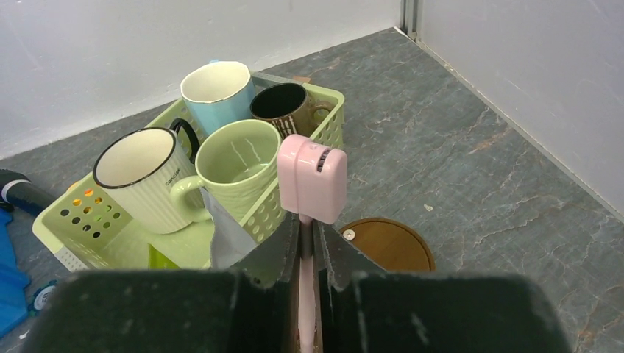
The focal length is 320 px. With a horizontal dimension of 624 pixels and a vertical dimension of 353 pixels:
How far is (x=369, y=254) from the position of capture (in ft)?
0.958

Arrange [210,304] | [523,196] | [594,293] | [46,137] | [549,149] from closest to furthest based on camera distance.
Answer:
[210,304] → [594,293] → [523,196] → [549,149] → [46,137]

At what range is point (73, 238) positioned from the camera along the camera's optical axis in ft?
1.131

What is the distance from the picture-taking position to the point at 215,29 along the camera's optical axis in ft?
1.748

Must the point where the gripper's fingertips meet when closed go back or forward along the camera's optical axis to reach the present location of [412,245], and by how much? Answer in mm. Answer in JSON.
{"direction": "forward", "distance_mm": 141}

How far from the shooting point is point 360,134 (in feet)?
1.400

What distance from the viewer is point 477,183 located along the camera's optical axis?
348mm

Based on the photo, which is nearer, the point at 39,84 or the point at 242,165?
the point at 242,165

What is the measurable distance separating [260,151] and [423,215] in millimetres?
192

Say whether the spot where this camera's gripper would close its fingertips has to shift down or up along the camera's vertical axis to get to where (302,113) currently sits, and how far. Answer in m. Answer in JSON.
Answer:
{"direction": "up", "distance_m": 0.086}

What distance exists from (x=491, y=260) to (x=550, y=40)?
260 mm

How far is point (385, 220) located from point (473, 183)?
119 millimetres

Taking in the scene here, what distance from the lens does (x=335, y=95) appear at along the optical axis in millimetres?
358

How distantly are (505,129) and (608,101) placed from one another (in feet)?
0.311

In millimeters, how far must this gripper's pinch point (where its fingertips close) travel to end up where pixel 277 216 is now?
177

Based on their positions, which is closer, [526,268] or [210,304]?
[210,304]

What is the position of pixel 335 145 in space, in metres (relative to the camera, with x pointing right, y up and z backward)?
(0.029, 0.038, -0.380)

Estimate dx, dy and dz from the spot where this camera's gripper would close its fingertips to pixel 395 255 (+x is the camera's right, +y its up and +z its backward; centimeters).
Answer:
(7.9, -5.4, -13.8)

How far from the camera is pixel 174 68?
0.559 meters

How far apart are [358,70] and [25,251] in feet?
1.761

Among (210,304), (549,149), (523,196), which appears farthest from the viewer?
(549,149)

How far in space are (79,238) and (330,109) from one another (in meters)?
0.315

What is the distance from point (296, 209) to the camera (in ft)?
0.372

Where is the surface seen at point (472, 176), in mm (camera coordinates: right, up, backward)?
(181, 2, -355)

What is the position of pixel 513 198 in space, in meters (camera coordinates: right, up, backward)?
(0.211, -0.022, -0.329)

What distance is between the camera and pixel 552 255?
0.939 feet
